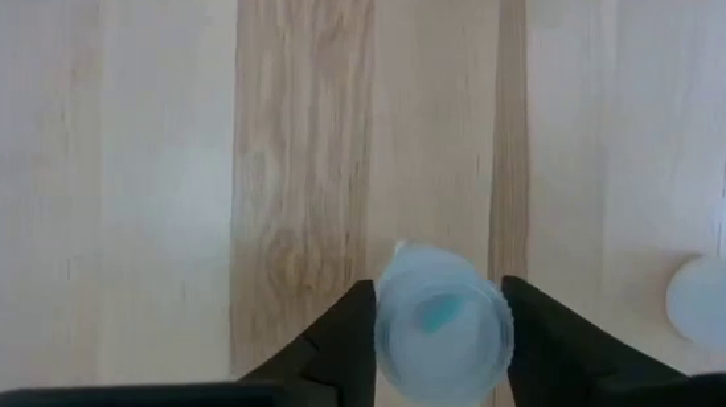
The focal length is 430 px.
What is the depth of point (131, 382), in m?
0.15
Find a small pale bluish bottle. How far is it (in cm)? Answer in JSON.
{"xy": [442, 331], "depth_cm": 9.1}
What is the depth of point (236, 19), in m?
0.14
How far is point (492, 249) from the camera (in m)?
0.16
